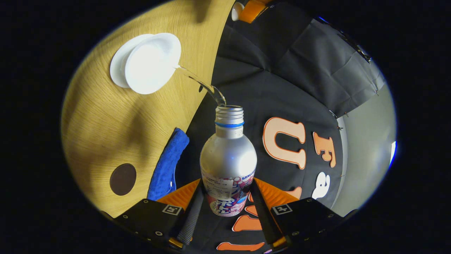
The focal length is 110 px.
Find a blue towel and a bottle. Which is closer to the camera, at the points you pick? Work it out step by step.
Blue towel: pixel (166, 162), depth ≈ 33.9 cm
Bottle: pixel (227, 152), depth ≈ 8.9 cm
Compare the depths: 8.9 < 33.9
Answer: bottle
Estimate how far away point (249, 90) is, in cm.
61.2
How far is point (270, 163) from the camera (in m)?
0.464
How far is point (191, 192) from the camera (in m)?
0.098
